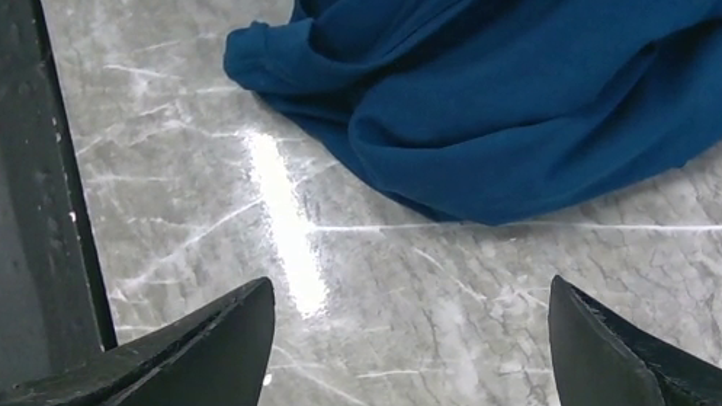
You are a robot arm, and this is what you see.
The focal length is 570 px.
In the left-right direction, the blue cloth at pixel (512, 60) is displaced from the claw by 0.040 metres to the right.
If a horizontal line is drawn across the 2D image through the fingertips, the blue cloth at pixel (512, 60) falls above it.
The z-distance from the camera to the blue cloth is 0.244 metres.
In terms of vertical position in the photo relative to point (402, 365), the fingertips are further up.
